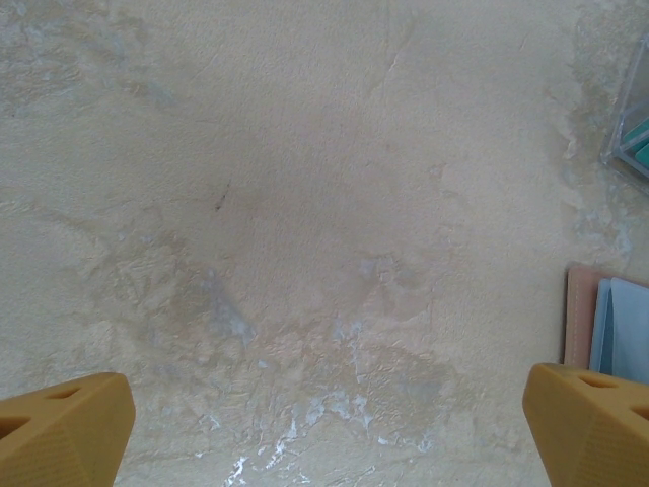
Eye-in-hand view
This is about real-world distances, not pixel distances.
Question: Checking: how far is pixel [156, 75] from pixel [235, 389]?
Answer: around 13.9 centimeters

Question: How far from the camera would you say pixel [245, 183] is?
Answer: around 17.6 centimeters

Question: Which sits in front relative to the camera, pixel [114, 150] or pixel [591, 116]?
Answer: pixel [114, 150]

